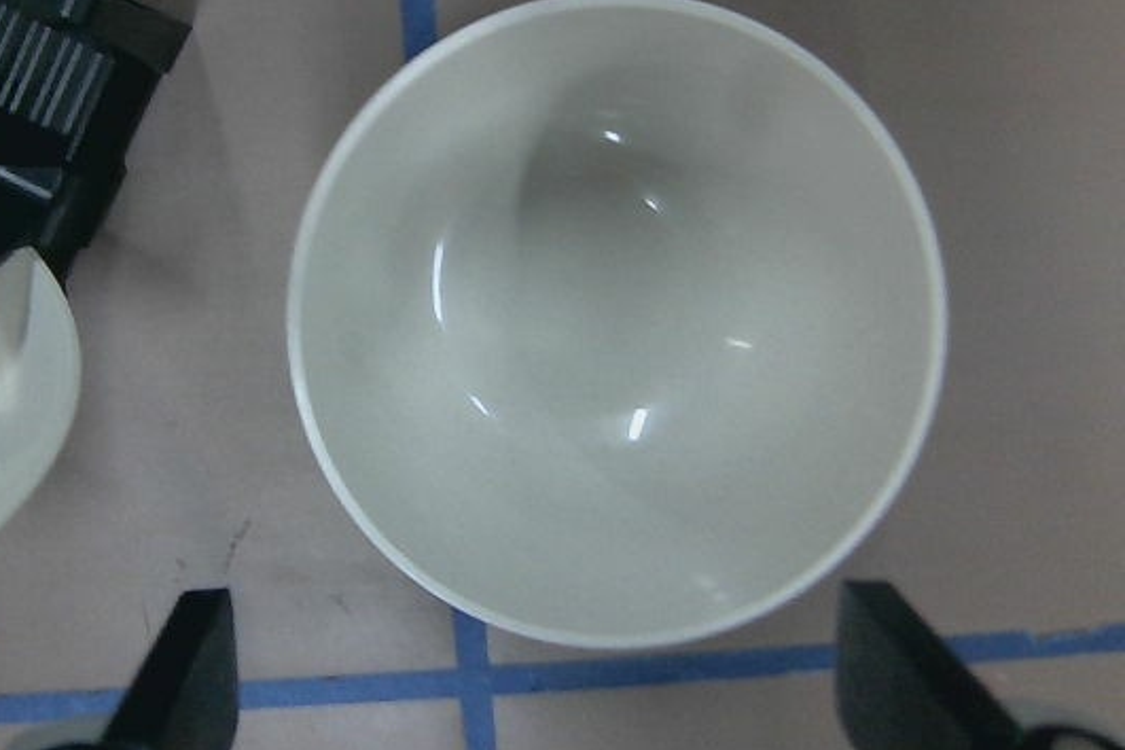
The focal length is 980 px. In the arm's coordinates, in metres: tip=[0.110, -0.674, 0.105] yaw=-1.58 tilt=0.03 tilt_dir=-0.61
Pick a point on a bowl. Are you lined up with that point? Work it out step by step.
Bowl: at (619, 291)
Going straight down, the gripper lands at: (490, 410)
Error right in the picture: about 0.040 m
Error up in the picture: about 0.033 m
Picture right, in the arm's axes = (cos(yaw), sin(yaw)) = (cos(-1.58), sin(-1.58)) = (-0.009, -1.000)
Picture up, in the arm's axes = (-sin(yaw), cos(yaw)) = (1.000, -0.009)
Move = error right * picture right + error up * picture up = 0.040 * (-0.009, -1.000) + 0.033 * (1.000, -0.009) = (0.033, -0.040) m
Target = tip + move = (0.110, -0.674) + (0.033, -0.040) = (0.143, -0.714) m
Length of the move = sqrt(0.033^2 + (-0.040)^2) = 0.052 m
Lined up (within 0.02 m)? 0.052 >= 0.02, so no
